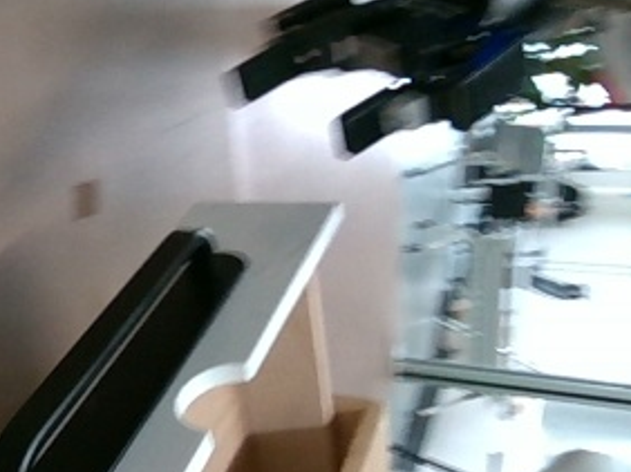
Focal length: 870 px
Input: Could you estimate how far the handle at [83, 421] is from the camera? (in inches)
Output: approx. 11.4 in
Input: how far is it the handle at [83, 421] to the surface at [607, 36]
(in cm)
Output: approx. 43.5 cm
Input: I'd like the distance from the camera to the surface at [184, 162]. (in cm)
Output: approx. 71.8 cm
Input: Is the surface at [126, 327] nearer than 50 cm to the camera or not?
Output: yes
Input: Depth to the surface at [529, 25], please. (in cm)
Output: approx. 52.2 cm
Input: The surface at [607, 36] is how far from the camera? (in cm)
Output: approx. 58.5 cm
